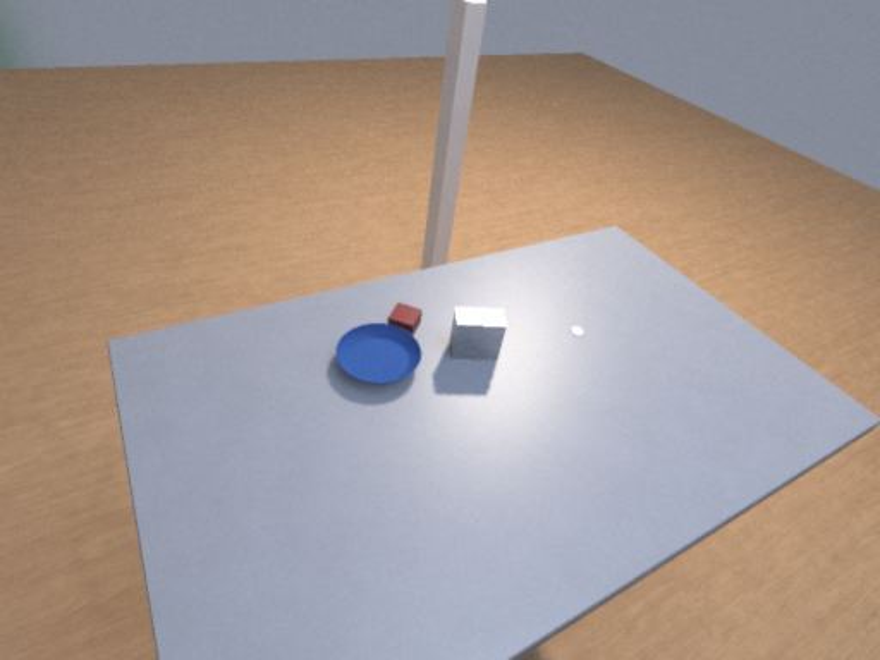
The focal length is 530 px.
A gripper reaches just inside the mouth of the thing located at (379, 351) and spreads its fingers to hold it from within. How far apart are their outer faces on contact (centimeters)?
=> 13
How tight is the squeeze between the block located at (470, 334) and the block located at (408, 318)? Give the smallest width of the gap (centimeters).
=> 6
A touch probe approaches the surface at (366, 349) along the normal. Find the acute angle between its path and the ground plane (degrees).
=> 89
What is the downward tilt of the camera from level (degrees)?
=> 41
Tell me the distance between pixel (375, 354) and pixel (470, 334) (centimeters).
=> 15
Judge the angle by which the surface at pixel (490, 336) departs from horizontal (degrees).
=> 90
